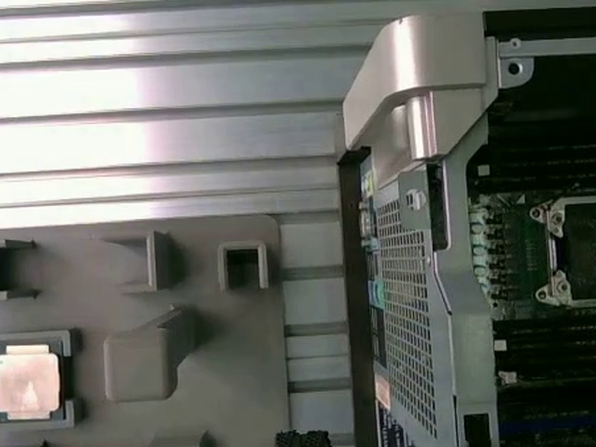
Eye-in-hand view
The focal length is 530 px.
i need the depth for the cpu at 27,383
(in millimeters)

The cpu at 27,383 sits 332 mm from the camera.

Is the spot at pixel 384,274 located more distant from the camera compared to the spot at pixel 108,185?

no

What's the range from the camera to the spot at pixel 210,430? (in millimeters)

The camera is separated from the spot at pixel 210,430 by 353 mm.

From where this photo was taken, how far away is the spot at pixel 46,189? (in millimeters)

The distance between the lens and the spot at pixel 46,189 is 363 mm.

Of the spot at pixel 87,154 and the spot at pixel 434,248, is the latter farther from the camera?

no

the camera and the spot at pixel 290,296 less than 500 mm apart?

yes

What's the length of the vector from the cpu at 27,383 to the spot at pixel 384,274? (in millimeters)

The actual distance between the cpu at 27,383 and the spot at pixel 384,274 is close to 243 mm.

